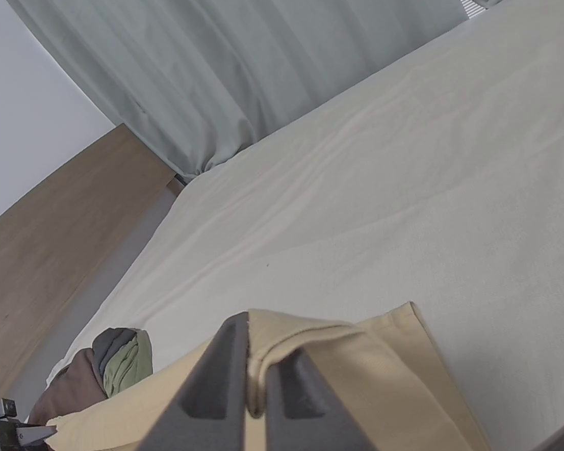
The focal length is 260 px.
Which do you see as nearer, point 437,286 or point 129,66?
point 437,286

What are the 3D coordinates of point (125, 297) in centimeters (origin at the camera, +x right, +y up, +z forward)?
(-45.3, -22.8, 70.0)

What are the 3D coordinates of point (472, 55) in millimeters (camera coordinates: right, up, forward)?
(445, 355, 450)

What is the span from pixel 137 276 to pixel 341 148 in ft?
2.320

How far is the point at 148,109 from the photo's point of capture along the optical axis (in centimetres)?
107.3

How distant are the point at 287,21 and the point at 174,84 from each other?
0.547m

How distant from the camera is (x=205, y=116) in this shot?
1.062 meters

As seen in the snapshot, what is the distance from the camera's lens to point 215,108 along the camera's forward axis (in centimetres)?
102.5

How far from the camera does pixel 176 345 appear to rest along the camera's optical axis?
1.385ft

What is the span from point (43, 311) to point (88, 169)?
1.991 ft

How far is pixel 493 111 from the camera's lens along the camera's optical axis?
32.1cm

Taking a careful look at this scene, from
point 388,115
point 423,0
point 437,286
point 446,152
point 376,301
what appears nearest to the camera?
point 437,286

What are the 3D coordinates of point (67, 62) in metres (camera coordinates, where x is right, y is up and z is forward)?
(-1.048, 0.761, 0.880)

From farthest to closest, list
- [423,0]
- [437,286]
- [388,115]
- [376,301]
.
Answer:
[423,0]
[388,115]
[376,301]
[437,286]

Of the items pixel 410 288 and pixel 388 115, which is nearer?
pixel 410 288

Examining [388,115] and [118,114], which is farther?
[118,114]

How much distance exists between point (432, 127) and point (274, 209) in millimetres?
339

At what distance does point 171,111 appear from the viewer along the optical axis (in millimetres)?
1071

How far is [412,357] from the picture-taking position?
0.204 m

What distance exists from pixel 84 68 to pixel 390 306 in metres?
1.472

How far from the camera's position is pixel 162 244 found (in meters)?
0.844

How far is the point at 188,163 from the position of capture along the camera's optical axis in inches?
49.55

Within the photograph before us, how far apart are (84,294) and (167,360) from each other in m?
0.669
